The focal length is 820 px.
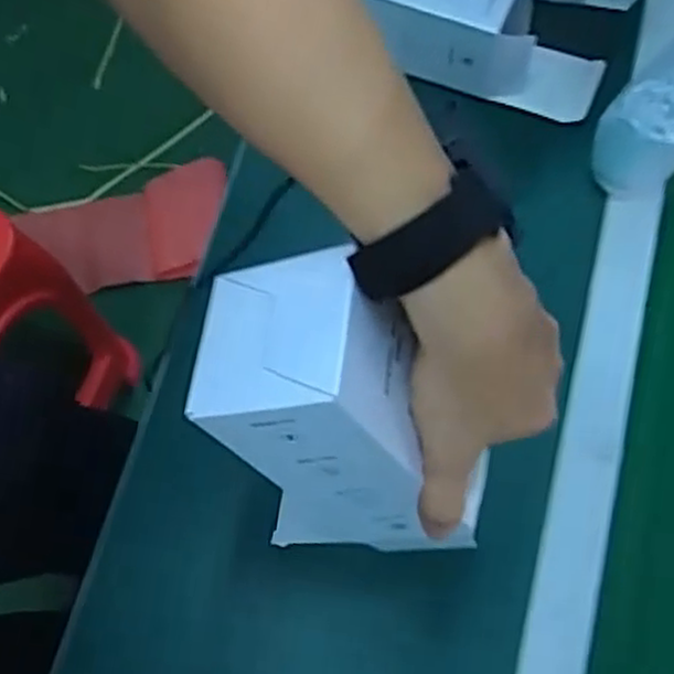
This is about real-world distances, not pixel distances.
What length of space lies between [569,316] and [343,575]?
0.279 meters

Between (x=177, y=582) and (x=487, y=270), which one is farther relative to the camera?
(x=177, y=582)

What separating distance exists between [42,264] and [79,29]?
760 millimetres

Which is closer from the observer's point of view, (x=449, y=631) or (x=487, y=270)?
(x=487, y=270)

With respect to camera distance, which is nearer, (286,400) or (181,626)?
(286,400)

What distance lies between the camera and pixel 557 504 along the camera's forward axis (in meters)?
0.555

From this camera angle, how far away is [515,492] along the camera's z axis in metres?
0.609

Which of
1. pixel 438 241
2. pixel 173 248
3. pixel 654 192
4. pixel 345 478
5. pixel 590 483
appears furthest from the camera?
pixel 173 248

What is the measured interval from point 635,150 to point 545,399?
0.340 meters

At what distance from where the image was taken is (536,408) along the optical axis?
36.7 centimetres

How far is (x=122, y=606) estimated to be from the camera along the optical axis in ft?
1.952

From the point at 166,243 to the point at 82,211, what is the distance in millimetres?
166

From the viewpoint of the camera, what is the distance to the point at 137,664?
588 mm

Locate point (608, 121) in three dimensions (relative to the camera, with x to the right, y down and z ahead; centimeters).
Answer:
(20.0, -15.5, 63.7)

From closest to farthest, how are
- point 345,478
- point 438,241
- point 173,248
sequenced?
point 438,241 → point 345,478 → point 173,248

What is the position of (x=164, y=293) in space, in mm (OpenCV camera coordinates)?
(-302, -72, 1452)

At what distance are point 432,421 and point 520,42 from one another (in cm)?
42.5

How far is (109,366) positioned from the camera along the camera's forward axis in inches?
53.35

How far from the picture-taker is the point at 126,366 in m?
1.402

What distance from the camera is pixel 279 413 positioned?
32.2 centimetres

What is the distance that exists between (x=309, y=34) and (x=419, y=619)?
44.8 cm

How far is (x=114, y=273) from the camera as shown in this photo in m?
1.443

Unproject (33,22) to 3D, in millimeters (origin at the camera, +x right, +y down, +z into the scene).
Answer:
(-591, -603, 1679)
